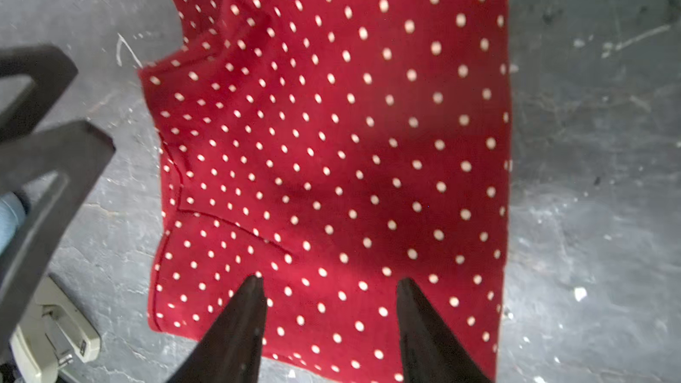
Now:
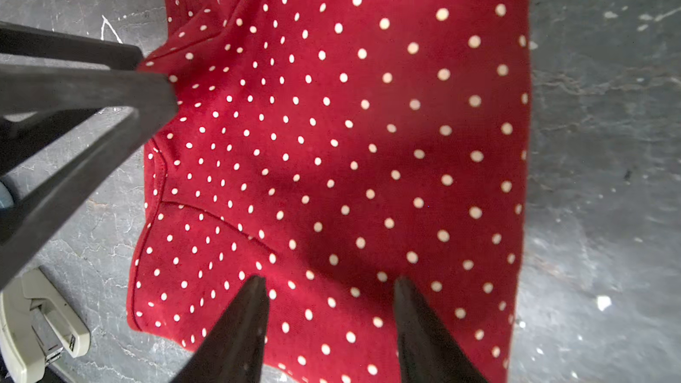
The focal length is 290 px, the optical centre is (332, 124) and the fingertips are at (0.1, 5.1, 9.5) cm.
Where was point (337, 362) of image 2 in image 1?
[347, 349]
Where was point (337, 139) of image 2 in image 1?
[344, 152]
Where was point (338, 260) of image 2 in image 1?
[348, 258]
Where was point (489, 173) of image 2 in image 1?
[477, 181]
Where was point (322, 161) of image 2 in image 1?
[330, 171]
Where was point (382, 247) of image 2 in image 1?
[386, 246]
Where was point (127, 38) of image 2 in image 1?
[143, 55]
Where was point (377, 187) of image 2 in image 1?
[380, 194]
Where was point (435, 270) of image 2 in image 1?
[432, 265]
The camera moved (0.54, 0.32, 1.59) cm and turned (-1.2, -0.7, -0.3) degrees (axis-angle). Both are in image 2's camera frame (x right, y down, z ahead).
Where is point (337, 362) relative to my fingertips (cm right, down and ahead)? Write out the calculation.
In image 1: (347, 349)
Lens distortion: small
Corrected for the turn = (347, 349) rotated by (1.2, 0.7, 0.3) degrees = (349, 340)
Parallax in y = 340 - 362 = -22 px
Pixels from centre = 340 - 124 = 216 px
Depth = (focal length · move down - pixels from centre · move ahead) / parallax = (290 · 0.32 - 216 · 1.59) / (-22) = (92.8 - 343.44) / (-22) = -250.64 / (-22) = 11.4 cm
Right of the camera ≈ 0.2 cm
Down from the camera ≈ 8.7 cm
From the fingertips = (right, down, depth) - fingertips = (0.2, 8.7, 11.4) - (0.1, 5.1, 9.5) = (0.1, 3.6, 1.9) cm
Would closing now pinch that exact spot? no
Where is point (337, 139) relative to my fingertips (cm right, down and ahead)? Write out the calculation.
In image 1: (344, 152)
Lens distortion: small, but non-square pixels can throw off triangulation
Estimated depth ≈ 11.8 cm
Right of the camera = (x - centre x) · depth / focal length = (337 - 332) · 11.8 / 290 = 0.2 cm
Down from the camera = (y - centre y) · depth / focal length = (139 - 124) · 11.8 / 290 = 0.6 cm
From the fingertips = (right, down, depth) - fingertips = (0.2, 0.6, 11.8) - (0.1, 5.1, 9.5) = (0.1, -4.5, 2.3) cm
Would closing now pinch that exact spot? no
